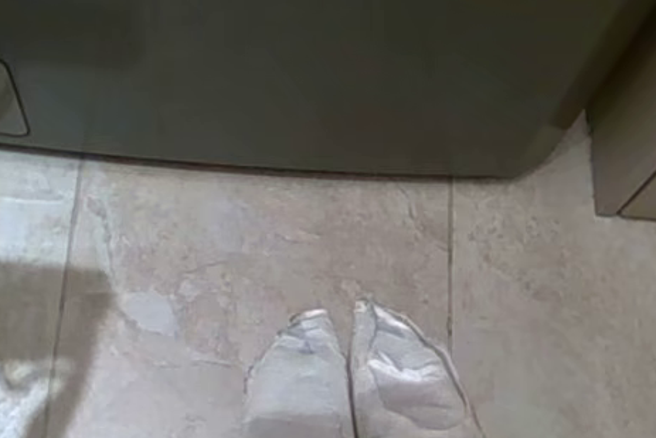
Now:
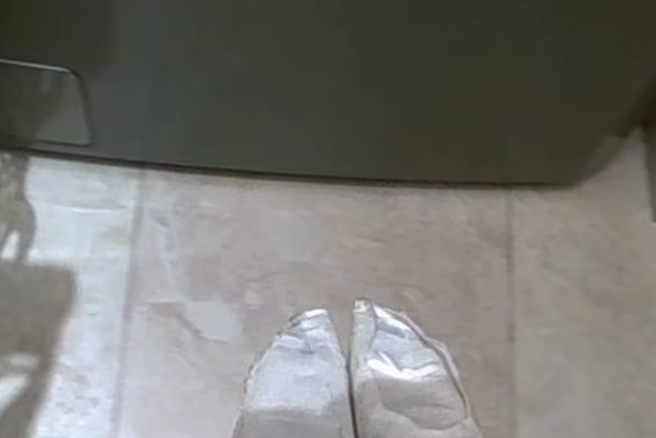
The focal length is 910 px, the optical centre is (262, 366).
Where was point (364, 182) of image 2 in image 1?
[305, 174]
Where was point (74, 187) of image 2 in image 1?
[12, 178]
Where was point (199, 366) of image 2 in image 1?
[134, 357]
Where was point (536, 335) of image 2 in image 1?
[475, 328]
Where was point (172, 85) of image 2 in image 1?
[102, 75]
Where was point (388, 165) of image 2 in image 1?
[327, 157]
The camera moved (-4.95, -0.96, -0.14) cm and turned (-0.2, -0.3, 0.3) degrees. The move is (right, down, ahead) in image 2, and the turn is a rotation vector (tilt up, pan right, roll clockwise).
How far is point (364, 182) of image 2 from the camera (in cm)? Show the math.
Match in image 1: (305, 174)
Lens distortion: small
Without the rotation = (305, 174) rotated by (0.2, 0.3, -0.3) degrees = (309, 170)
Shift in x = 309 - 364 = -55 px
Pixels from centre = 309 - 262 = 47 px
Depth = (focal length * move right - pixels from centre * move ahead) / shift = (910 * (-4.95) - 47 * (-0.14)) / (-55) = (-4504.5 - (-6.58)) / (-55) = -4497.92 / (-55) = 81.8 cm
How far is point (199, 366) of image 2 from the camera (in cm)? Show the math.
Match in image 1: (134, 357)
Lens distortion: small
Without the rotation = (134, 357) rotated by (0.2, 0.3, -0.3) degrees = (139, 354)
Shift in x = 139 - 199 = -60 px
Pixels from centre = 139 - 262 = -123 px
Depth = (focal length * move right - pixels from centre * move ahead) / shift = (910 * (-4.95) - (-123) * (-0.14)) / (-60) = (-4504.5 - 17.22) / (-60) = -4521.72 / (-60) = 75.4 cm
